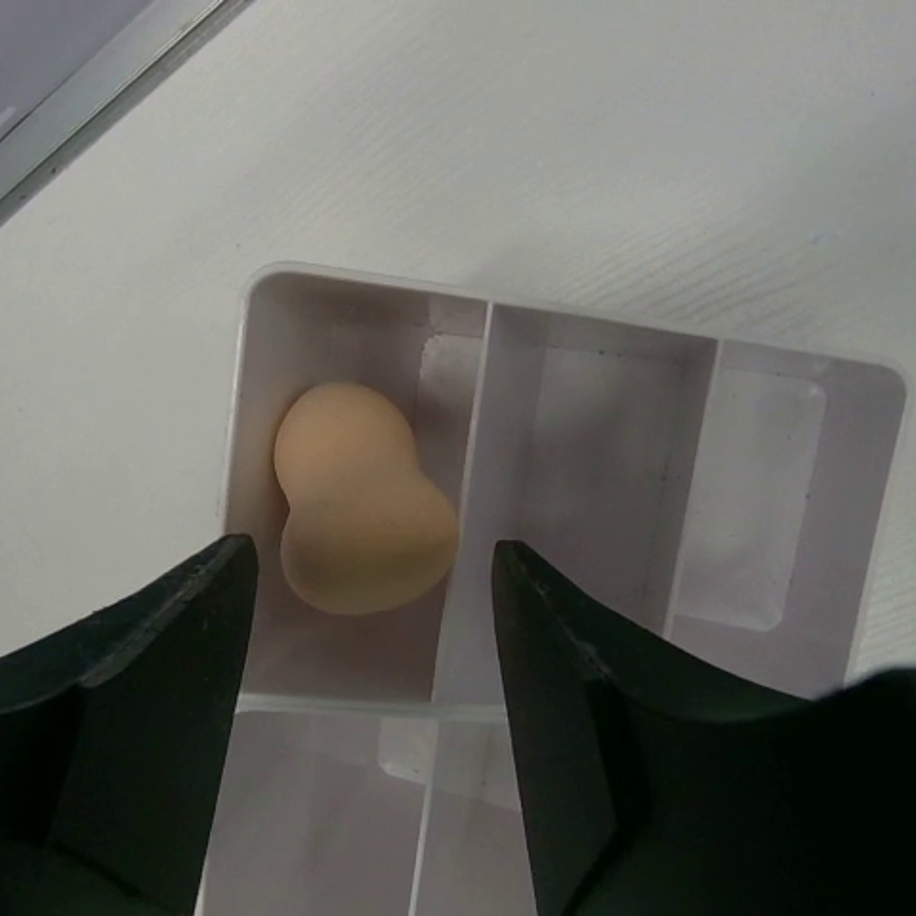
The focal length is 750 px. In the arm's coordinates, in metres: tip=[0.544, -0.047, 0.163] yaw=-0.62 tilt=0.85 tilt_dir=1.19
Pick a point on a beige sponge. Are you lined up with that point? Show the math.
Beige sponge: pixel (357, 506)
Going straight down, the gripper lands at: (390, 544)
Gap right in the picture: about -0.007 m
Gap up in the picture: about 0.008 m
Picture right, in the arm's axes = (cos(yaw), sin(yaw)) = (cos(-0.62), sin(-0.62)) = (0.814, -0.581)
Picture up, in the arm's axes = (-sin(yaw), cos(yaw)) = (0.581, 0.814)
Move = gap right * picture right + gap up * picture up = -0.007 * (0.814, -0.581) + 0.008 * (0.581, 0.814) = (-0.001, 0.011) m
Target = tip + move = (0.544, -0.047) + (-0.001, 0.011) = (0.543, -0.036) m
Length of the move = sqrt((-0.001)^2 + 0.011^2) = 0.011 m
Lined up (within 0.02 m)? 0.011 < 0.02, so yes
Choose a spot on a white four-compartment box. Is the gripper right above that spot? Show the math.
White four-compartment box: pixel (791, 382)
Going straight down, the gripper lands at: (390, 544)
Gap right in the picture: about 0.103 m
Gap up in the picture: about 0.040 m
Picture right, in the arm's axes = (cos(yaw), sin(yaw)) = (cos(-0.62), sin(-0.62)) = (0.814, -0.581)
Picture up, in the arm's axes = (-sin(yaw), cos(yaw)) = (0.581, 0.814)
Move = gap right * picture right + gap up * picture up = 0.103 * (0.814, -0.581) + 0.040 * (0.581, 0.814) = (0.107, -0.027) m
Target = tip + move = (0.544, -0.047) + (0.107, -0.027) = (0.651, -0.074) m
Length of the move = sqrt(0.107^2 + (-0.027)^2) = 0.110 m
Lined up (within 0.02 m)? 0.110 >= 0.02, so no
